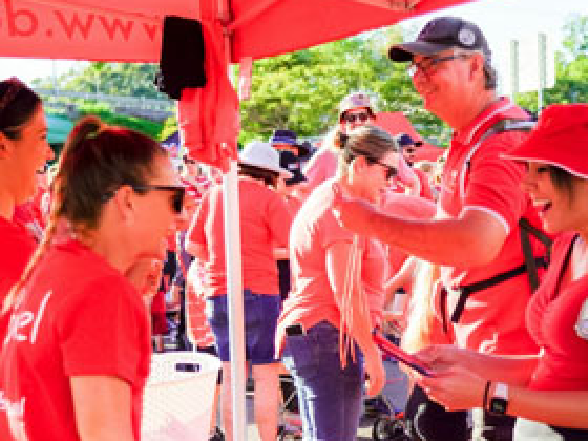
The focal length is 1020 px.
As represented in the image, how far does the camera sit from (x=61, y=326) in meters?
1.90

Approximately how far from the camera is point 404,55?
3.21 meters

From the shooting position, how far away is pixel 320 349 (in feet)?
15.3

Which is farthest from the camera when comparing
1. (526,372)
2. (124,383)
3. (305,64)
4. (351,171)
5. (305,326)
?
(305,64)

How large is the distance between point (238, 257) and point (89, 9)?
1544mm

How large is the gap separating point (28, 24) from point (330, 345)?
2.07 metres

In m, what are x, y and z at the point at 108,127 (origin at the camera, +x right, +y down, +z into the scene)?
(-0.38, -0.19, 2.21)

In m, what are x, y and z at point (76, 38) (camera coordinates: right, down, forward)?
(-1.03, -0.87, 5.19)

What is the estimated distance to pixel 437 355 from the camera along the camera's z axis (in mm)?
2414

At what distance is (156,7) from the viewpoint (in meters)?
5.14

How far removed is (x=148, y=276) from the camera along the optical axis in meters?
2.80

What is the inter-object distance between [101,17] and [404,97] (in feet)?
101

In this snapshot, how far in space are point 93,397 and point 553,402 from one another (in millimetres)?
948

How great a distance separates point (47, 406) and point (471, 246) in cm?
120

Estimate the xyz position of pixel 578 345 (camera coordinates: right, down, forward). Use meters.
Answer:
(0.63, 0.28, 2.21)

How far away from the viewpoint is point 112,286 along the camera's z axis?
1.92 meters

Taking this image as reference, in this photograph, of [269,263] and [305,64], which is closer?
[269,263]

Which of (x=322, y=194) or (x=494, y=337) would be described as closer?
(x=494, y=337)

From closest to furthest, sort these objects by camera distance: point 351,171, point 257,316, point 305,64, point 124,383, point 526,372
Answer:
point 124,383
point 526,372
point 351,171
point 257,316
point 305,64

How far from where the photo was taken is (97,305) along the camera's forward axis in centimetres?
189

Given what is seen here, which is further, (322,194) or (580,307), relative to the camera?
(322,194)

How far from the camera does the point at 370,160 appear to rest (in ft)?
12.8

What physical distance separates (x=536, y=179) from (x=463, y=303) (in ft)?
2.52
